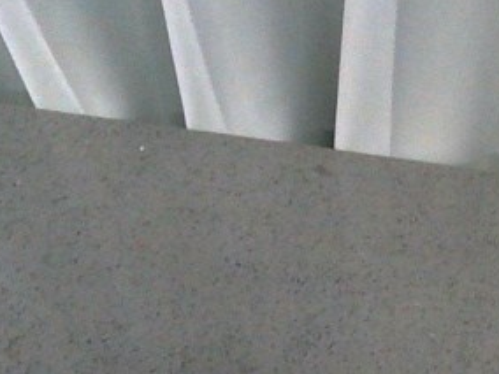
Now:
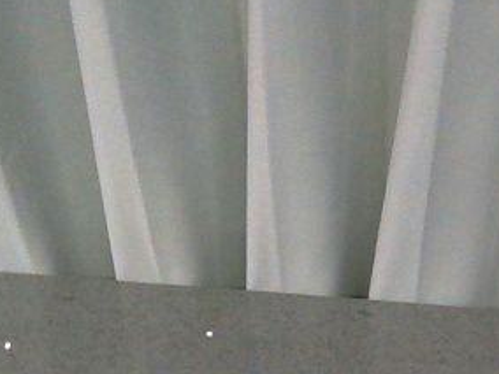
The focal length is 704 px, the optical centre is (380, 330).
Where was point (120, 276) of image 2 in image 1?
[37, 103]
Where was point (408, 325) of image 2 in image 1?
[373, 192]
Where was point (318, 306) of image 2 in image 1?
[267, 157]
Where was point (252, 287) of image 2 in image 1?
[191, 124]
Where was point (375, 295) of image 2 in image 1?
[340, 144]
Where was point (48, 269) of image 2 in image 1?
out of view
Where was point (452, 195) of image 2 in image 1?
[432, 25]
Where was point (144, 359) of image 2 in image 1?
[46, 229]
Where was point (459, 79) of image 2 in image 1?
out of view
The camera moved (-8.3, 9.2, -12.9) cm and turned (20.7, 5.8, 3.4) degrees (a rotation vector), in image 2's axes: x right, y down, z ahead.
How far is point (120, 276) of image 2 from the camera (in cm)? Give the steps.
Match in image 1: (37, 103)
Lens distortion: small
Without the rotation = (37, 103) rotated by (-20.7, -5.8, -3.4) degrees = (-44, 383)
Shift in x = -44 - 120 = -164 px
Pixels from centre = -44 - 380 = -424 px
Depth = (focal length · move right - pixels from centre · move ahead) / shift = (704 · (-8.3) - (-424) · (-12.9)) / (-164) = (-5843.2 - 5469.6) / (-164) = -11312.8 / (-164) = 69.0 cm
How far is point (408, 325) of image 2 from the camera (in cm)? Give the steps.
Match in image 1: (373, 192)
Lens distortion: small
Without the rotation = (373, 192) rotated by (-20.7, -5.8, -3.4) degrees = (300, 452)
Shift in y = 452 - 325 = 127 px
Pixels from centre = 452 - 330 = 122 px
Depth = (focal length · move down - pixels from centre · move ahead) / shift = (704 · 9.2 - 122 · (-12.9)) / 127 = (6476.8 - (-1573.8)) / 127 = 8050.6 / 127 = 63.4 cm
